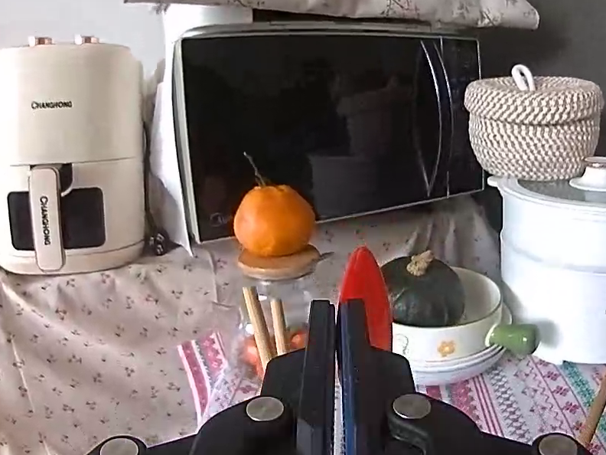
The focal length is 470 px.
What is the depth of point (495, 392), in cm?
41.9
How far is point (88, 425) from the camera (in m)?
0.530
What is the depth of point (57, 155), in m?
0.498
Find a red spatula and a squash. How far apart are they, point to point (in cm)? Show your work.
Red spatula: pixel (363, 283), depth ≈ 13.7 cm
Squash: pixel (422, 286), depth ≈ 45.0 cm
Offset in the image plane ≈ 9.9 cm
Depth offset = 45.0 - 13.7 = 31.3 cm
Total distance = √(offset in the image plane² + depth offset²) = √(9.9² + 31.3²) = 32.8 cm
